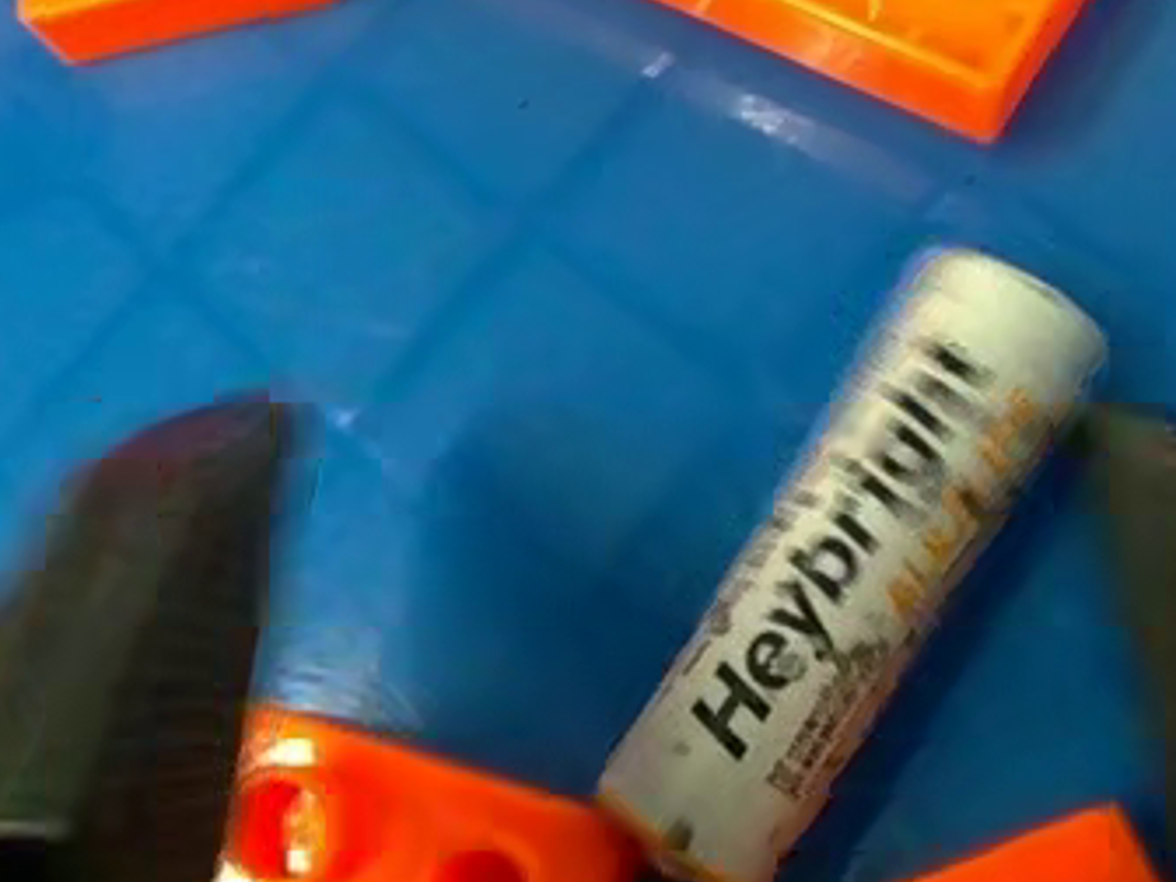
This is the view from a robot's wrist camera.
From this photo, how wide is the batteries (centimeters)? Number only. 1.4
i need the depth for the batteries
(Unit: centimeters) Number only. 9.6
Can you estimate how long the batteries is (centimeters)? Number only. 5.0
